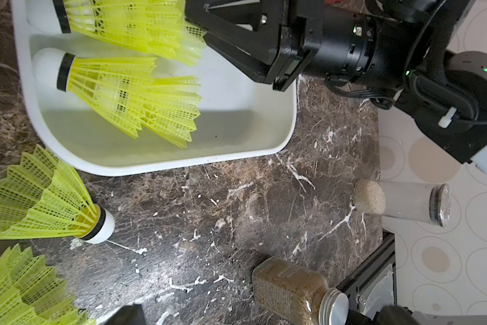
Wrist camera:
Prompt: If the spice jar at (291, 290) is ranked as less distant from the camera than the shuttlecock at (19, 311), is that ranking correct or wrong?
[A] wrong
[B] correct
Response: A

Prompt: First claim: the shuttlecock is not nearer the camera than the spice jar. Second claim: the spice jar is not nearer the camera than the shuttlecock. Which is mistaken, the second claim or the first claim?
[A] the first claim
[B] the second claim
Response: A

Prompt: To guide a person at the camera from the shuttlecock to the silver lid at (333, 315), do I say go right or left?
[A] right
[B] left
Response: A

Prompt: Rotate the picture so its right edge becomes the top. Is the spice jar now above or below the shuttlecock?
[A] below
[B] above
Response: B

